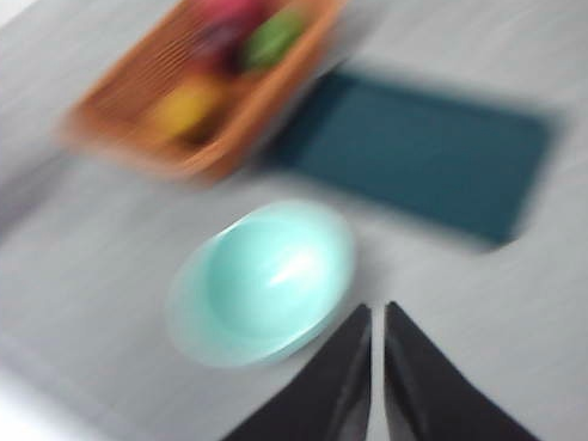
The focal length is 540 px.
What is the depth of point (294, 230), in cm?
46.0
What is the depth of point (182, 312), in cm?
46.3
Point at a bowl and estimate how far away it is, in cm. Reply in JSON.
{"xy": [263, 285], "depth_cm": 46.0}
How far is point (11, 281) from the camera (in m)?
0.50
